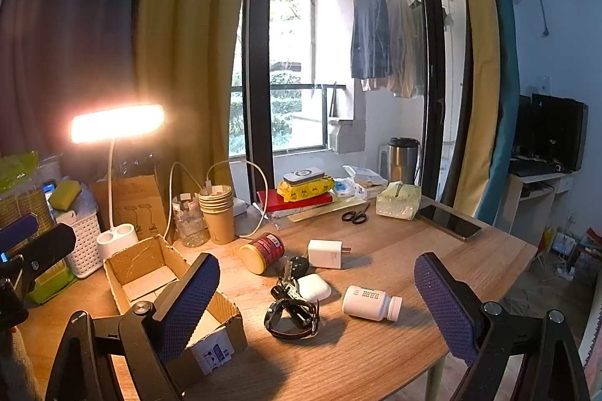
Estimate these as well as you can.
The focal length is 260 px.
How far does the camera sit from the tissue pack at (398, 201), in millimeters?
roughly 575 millimeters

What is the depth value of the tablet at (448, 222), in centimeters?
roughly 53.0 centimeters

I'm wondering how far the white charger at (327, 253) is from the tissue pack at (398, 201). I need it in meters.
roughly 0.244 meters

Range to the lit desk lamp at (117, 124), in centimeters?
roughly 28.1 centimeters

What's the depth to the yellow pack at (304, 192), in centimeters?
roughly 63.0 centimeters

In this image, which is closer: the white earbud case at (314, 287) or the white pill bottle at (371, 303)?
the white pill bottle

